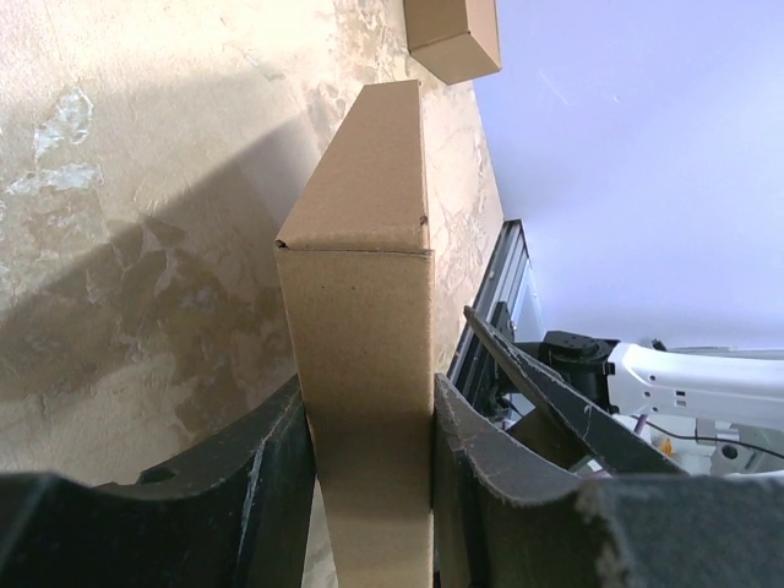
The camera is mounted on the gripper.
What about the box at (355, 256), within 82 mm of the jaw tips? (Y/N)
Y
